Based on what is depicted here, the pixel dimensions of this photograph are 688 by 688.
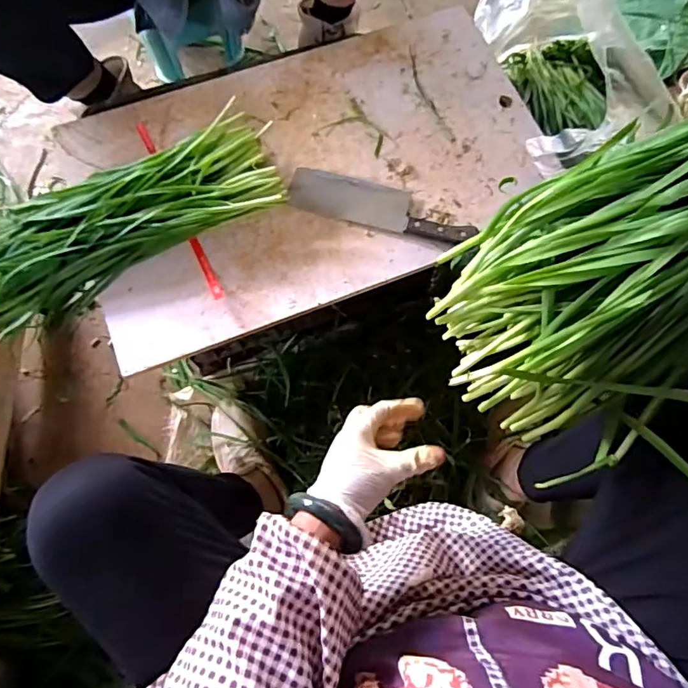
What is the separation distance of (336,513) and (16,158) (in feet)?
3.08

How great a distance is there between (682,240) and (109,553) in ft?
1.59

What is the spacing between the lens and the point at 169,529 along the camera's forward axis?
0.44 m

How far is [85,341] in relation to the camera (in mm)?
883

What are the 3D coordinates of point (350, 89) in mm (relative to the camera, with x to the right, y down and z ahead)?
(11, -348, 700)

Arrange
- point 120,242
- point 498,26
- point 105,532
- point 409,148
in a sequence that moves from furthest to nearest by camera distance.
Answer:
point 498,26 > point 409,148 > point 120,242 > point 105,532

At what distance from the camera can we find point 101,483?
42.8 cm

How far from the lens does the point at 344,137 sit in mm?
685

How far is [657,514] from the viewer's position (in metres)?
0.44

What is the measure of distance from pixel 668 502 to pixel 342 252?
440mm

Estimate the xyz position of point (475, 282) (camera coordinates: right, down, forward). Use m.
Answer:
(0.111, -0.051, 0.419)

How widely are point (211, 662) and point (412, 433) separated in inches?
18.90

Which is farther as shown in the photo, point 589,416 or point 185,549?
point 589,416

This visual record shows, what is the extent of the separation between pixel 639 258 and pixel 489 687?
30.4cm

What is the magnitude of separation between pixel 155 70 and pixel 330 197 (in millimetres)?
573

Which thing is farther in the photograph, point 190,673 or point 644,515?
point 644,515

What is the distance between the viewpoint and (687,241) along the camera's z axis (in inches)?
12.66

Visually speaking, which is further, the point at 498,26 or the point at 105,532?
the point at 498,26

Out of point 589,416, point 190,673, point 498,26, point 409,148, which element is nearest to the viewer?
point 190,673

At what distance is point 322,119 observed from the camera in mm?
692

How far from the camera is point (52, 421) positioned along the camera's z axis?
830 mm

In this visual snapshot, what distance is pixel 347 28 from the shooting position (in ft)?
2.91

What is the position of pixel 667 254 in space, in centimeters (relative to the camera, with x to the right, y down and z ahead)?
(21.5, -5.9, 32.9)
